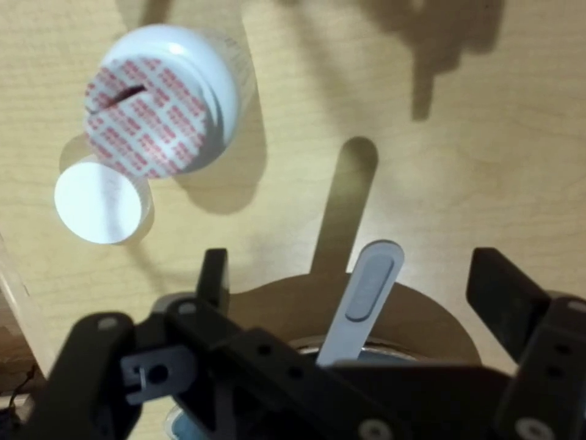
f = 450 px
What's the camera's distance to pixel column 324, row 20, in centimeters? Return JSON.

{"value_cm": 20}

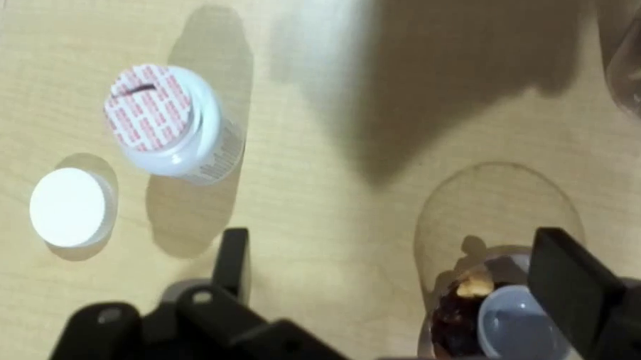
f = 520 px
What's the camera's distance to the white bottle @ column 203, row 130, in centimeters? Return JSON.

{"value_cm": 23}

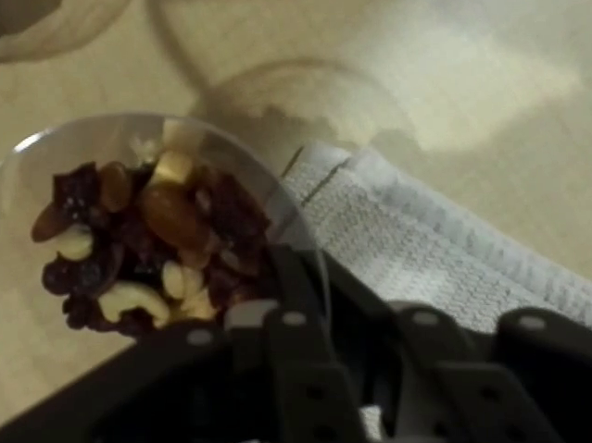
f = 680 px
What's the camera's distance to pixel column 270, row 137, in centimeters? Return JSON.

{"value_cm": 25}

